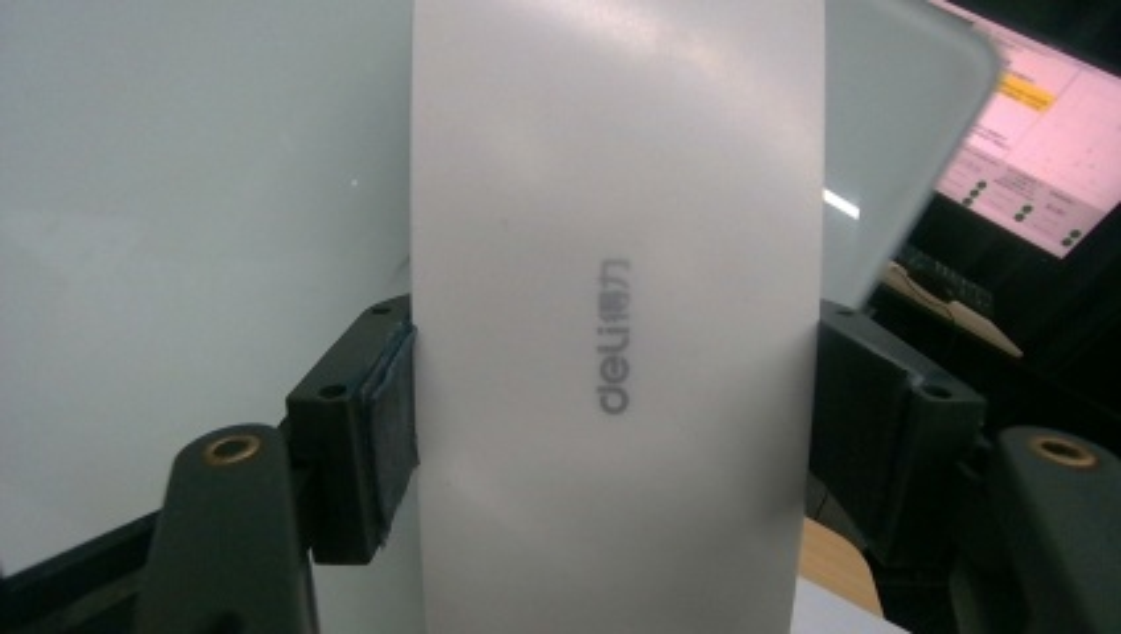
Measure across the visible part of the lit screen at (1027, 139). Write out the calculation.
Real size ≈ 46.0 cm
Opposite edges: (1027, 38), (1027, 239)
Apparent size = 239 − 38 = 201 px
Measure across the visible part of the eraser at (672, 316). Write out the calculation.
Real size ≈ 6.1 cm
Opposite edges: (416, 316), (815, 316)
Apparent size = 815 − 416 = 399 px
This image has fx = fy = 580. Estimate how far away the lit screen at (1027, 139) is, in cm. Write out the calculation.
Depth = focal length × real size / apparent size = 580 × 46.0 / 201 = 132.7 cm
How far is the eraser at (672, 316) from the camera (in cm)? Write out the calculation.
Depth = focal length × real size / apparent size = 580 × 6.1 / 399 = 8.9 cm
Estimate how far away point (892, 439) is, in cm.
7.3
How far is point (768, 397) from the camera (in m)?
0.089
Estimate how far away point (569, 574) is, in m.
0.094
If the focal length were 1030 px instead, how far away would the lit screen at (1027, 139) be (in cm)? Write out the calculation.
Depth = focal length × real size / apparent size = 1030 × 46.0 / 201 = 235.7 cm
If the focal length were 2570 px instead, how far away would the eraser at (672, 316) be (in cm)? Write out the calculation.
Depth = focal length × real size / apparent size = 2570 × 6.1 / 399 = 39.3 cm
